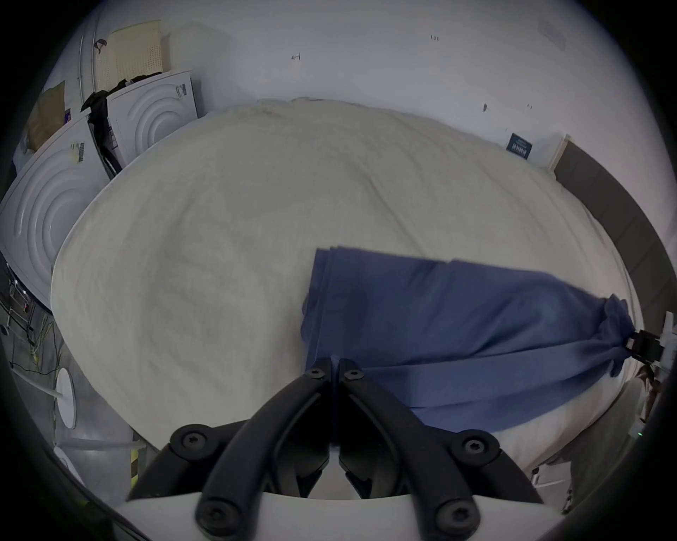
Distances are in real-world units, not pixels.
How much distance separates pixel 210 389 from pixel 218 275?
9.5cm

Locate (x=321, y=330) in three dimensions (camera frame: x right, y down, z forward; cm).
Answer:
(-1.2, 4.1, 13.3)

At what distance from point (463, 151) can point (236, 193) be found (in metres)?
0.553

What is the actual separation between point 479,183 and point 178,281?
47.8 centimetres

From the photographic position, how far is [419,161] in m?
0.307

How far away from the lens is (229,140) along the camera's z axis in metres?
0.341

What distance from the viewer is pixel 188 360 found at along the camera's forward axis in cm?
11.4

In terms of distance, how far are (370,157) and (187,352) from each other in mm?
347

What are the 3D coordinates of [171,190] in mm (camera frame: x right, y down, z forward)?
(-270, -132, 234)

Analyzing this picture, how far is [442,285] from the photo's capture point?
0.163 metres

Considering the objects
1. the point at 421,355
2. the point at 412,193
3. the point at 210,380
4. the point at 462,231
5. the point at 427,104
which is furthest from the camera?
the point at 427,104

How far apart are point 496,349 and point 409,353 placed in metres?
0.089

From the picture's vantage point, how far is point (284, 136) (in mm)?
336

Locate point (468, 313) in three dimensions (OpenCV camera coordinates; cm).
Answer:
(11.4, 3.7, 15.2)

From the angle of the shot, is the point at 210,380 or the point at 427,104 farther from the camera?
the point at 427,104

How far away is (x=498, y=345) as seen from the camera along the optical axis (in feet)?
0.445

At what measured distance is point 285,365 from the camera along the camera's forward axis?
12.2cm

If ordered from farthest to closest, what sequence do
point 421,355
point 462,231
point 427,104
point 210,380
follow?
1. point 427,104
2. point 462,231
3. point 421,355
4. point 210,380

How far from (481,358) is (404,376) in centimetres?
7.3

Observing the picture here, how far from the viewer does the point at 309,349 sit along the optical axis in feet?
0.411

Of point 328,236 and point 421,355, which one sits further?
point 328,236

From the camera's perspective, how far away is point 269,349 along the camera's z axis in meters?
0.127

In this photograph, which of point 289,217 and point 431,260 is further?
point 289,217
